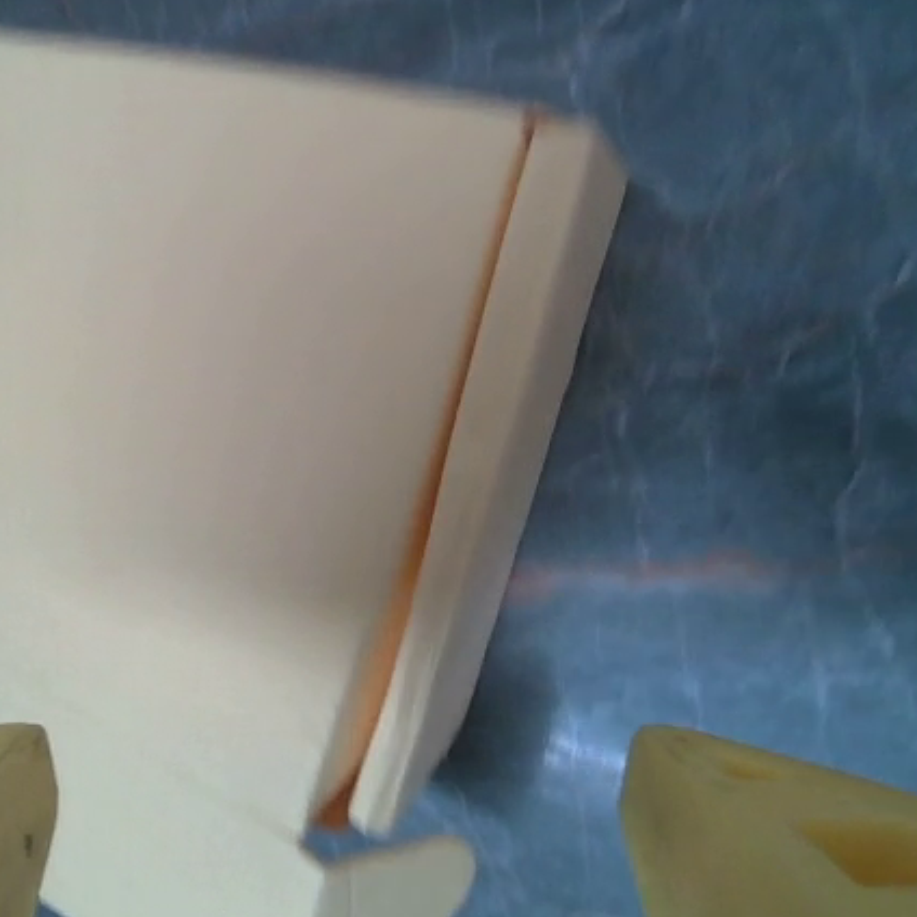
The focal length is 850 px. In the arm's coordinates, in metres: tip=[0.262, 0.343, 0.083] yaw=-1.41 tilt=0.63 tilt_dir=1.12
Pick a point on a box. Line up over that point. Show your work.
Box: pixel (133, 412)
Where the gripper would land: (439, 683)
Offset right in the picture ~ -0.049 m
Offset up in the picture ~ 0.036 m
Picture right, in the arm's axes = (cos(yaw), sin(yaw)) = (cos(-1.41), sin(-1.41)) = (0.160, -0.987)
Picture up, in the arm's axes = (-sin(yaw), cos(yaw)) = (0.987, 0.160)
Move = offset right * picture right + offset up * picture up = -0.049 * (0.160, -0.987) + 0.036 * (0.987, 0.160) = (0.028, 0.054) m
Goal = tip + move = (0.262, 0.343) + (0.028, 0.054) = (0.290, 0.397) m
Distance to move = sqrt(0.028**2 + 0.054**2) = 0.061 m
Lined up to begin with (within 0.02 m)? 0.061 >= 0.02, so no
